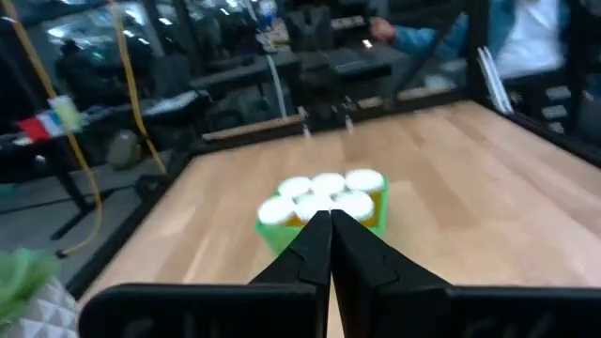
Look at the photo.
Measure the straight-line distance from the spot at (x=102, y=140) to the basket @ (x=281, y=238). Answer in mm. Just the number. 3809
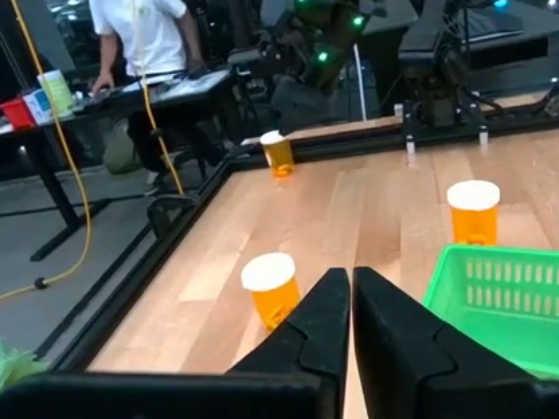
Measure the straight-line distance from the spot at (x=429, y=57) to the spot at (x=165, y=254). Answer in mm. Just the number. 440
